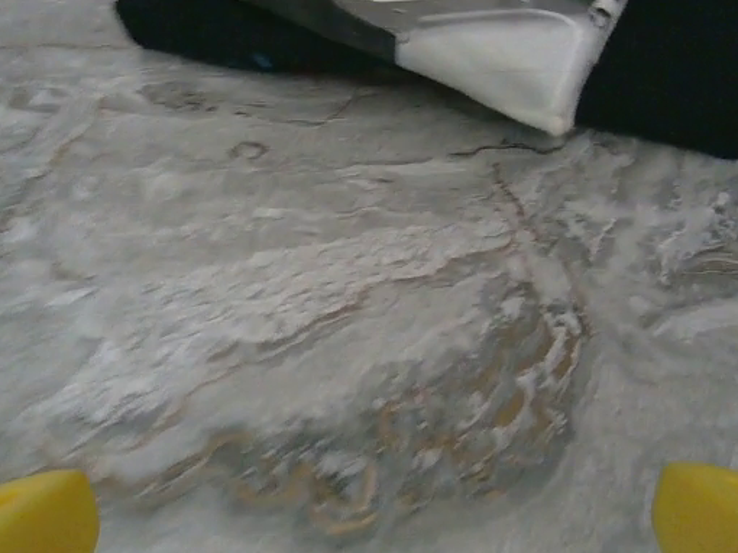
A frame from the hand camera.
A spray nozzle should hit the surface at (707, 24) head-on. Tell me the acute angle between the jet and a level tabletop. 54 deg.
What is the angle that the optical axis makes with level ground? 53 deg.
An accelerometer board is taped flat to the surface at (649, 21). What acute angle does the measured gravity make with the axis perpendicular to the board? 59 deg.
